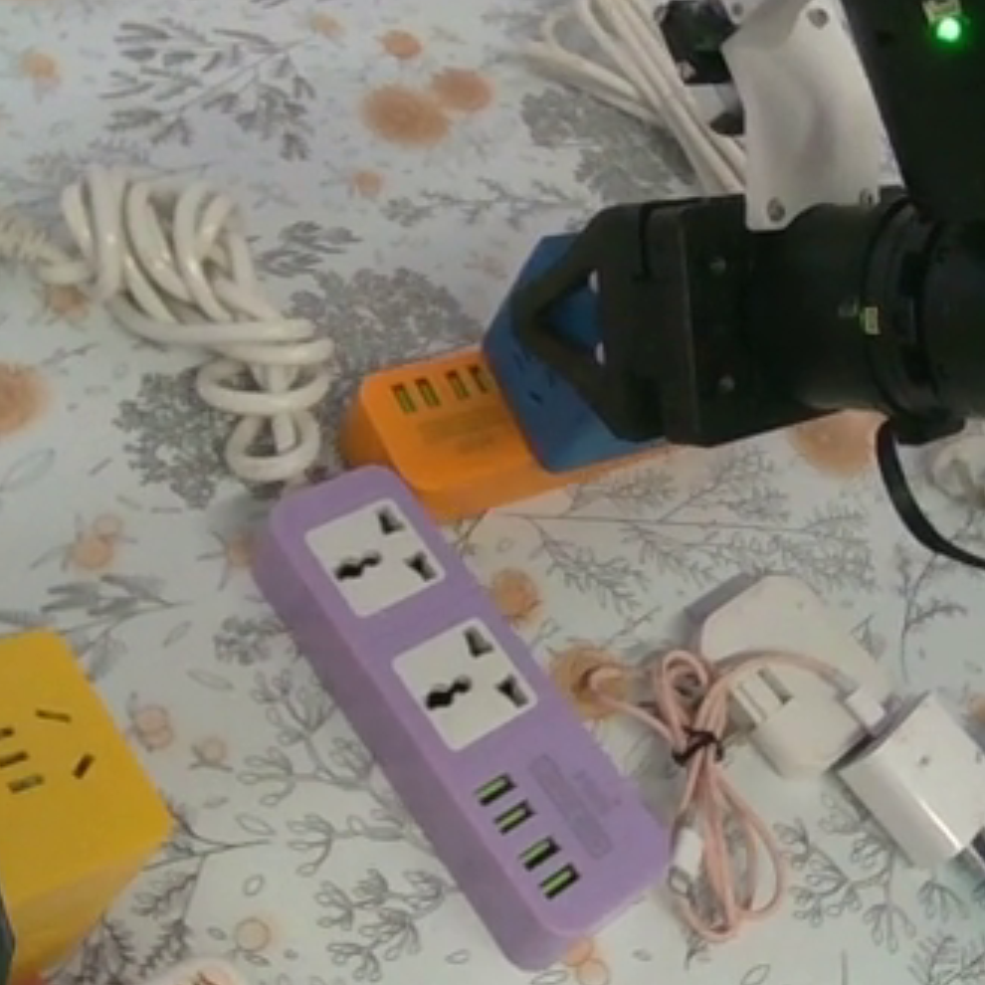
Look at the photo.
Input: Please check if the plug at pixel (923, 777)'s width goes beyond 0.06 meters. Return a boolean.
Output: false
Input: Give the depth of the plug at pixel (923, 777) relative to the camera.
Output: 0.42 meters
